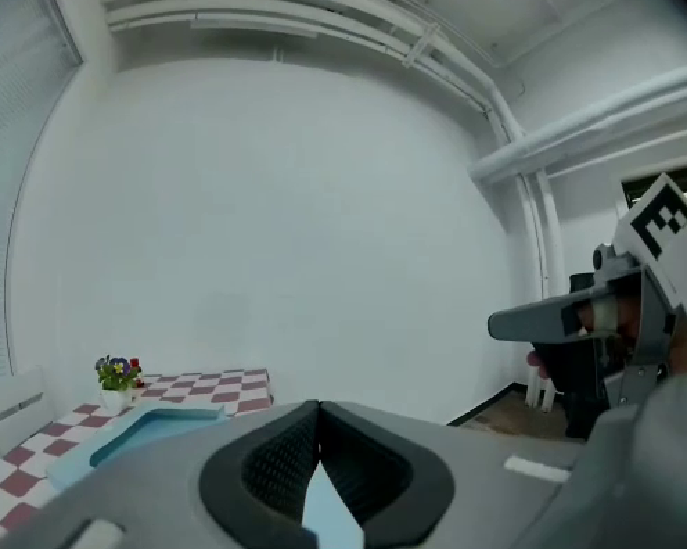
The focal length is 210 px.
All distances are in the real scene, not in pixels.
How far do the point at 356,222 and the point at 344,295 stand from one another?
379 mm

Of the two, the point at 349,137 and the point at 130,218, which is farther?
the point at 349,137

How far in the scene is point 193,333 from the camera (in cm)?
68.8

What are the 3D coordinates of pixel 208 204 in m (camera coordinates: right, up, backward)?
(-0.573, 0.320, -0.782)

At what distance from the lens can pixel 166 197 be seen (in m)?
0.707

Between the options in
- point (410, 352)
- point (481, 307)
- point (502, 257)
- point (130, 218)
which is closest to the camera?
point (130, 218)

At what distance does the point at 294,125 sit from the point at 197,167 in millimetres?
550

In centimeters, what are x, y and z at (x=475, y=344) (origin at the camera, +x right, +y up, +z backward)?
(98.7, -48.6, -137.4)

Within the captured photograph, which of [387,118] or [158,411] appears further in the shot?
[387,118]

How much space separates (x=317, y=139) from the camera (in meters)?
1.044

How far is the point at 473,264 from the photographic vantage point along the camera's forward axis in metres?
1.440

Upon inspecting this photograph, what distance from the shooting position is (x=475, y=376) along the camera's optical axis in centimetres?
135.4

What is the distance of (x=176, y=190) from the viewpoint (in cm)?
72.8

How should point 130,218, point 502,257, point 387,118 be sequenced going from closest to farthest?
point 130,218
point 387,118
point 502,257

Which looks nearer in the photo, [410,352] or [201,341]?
[201,341]

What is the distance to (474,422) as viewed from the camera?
4.252 ft

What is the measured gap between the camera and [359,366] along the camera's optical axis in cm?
96.3

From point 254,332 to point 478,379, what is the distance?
1.643m

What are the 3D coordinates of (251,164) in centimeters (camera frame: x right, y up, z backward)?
(-41.8, 53.3, -88.3)

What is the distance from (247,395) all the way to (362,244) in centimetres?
83.3

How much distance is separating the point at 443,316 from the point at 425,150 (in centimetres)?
115.9

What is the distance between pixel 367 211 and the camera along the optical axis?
1098 millimetres

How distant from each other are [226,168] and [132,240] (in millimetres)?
527
